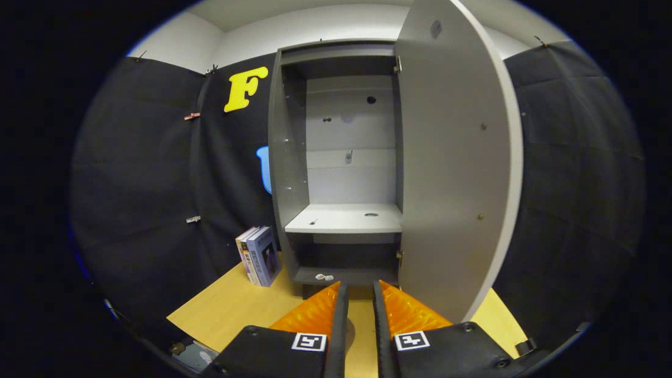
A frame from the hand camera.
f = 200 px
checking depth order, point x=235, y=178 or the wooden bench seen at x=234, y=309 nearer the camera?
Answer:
the wooden bench seen at x=234, y=309
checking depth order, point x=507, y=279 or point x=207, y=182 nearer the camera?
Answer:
point x=507, y=279
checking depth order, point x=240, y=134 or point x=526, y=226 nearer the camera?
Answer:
point x=526, y=226
